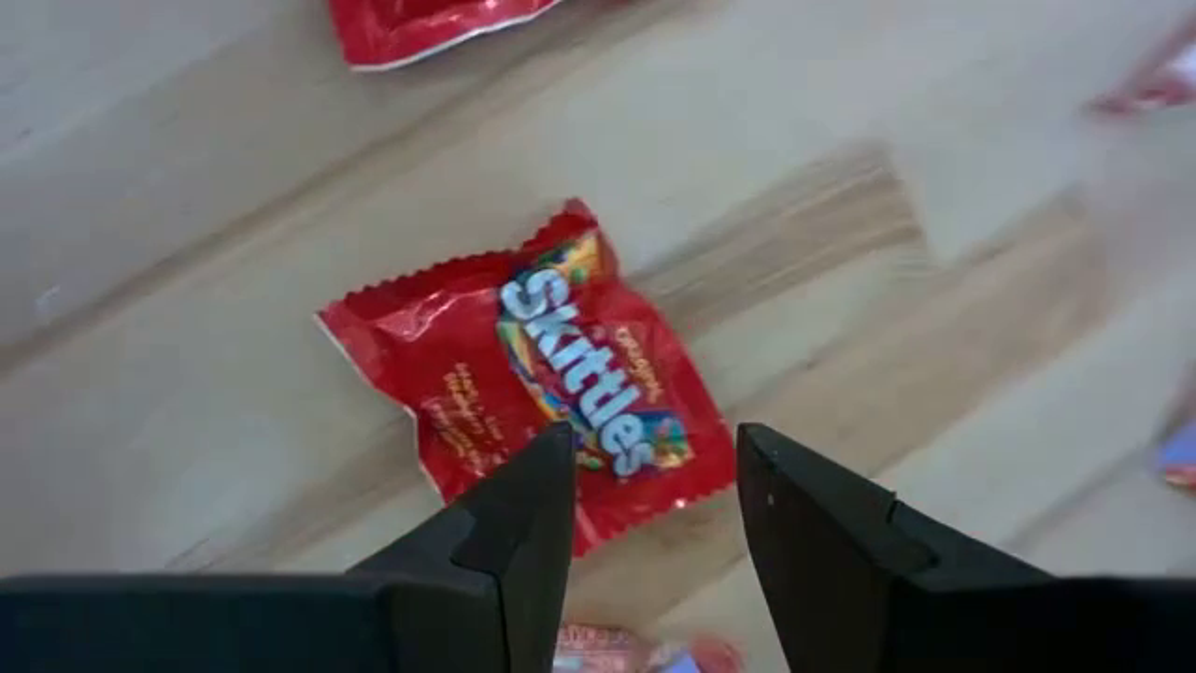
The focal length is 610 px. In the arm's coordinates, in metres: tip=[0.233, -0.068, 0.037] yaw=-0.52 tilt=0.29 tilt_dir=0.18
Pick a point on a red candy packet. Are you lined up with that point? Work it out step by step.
Red candy packet: pixel (509, 343)
Where the gripper would land: (618, 404)
Gap right in the image ≈ -0.024 m
Gap up in the image ≈ 0.015 m
Image right, in the arm's axes = (cos(yaw), sin(yaw)) = (cos(-0.52), sin(-0.52)) = (0.868, -0.497)
Image up, in the arm's axes = (-sin(yaw), cos(yaw)) = (0.497, 0.868)
Move = gap right · image right + gap up · image up = -0.024 · (0.868, -0.497) + 0.015 · (0.497, 0.868) = (-0.013, 0.025) m
Goal = tip + move = (0.233, -0.068) + (-0.013, 0.025) = (0.220, -0.043) m
Length of the move = √((-0.013)² + 0.025²) = 0.028 m
Lined up (within 0.02 m)? 0.028 ≥ 0.02, so no
